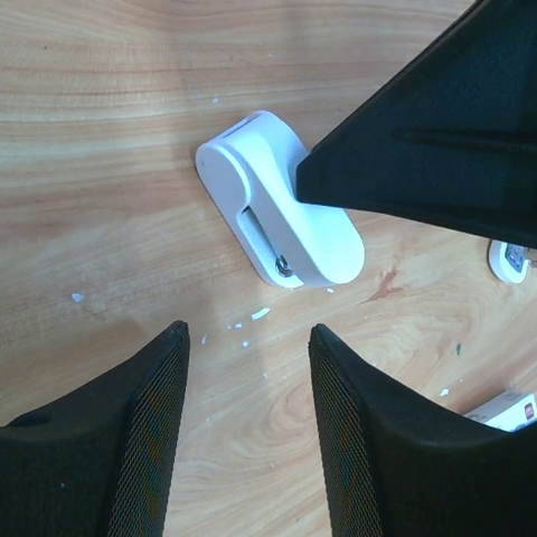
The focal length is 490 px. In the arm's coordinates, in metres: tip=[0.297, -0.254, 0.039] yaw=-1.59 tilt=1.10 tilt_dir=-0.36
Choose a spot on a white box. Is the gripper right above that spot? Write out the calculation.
White box: pixel (509, 413)
Where the gripper would land: (200, 332)
Gap right in the image ≈ 0.181 m
Gap up in the image ≈ -0.040 m
Image right, in the arm's axes = (cos(yaw), sin(yaw)) = (cos(-1.59), sin(-1.59)) = (-0.019, -1.000)
Image up, in the arm's axes = (-sin(yaw), cos(yaw)) = (1.000, -0.019)
Move = gap right × image right + gap up × image up = 0.181 × (-0.019, -1.000) + (-0.040) × (1.000, -0.019) = (-0.043, -0.180) m
Target = tip + move = (0.297, -0.254) + (-0.043, -0.180) = (0.254, -0.434) m
Length of the move = √((-0.043)² + (-0.180)²) = 0.185 m
Lined up (within 0.02 m)? 0.185 ≥ 0.02, so no
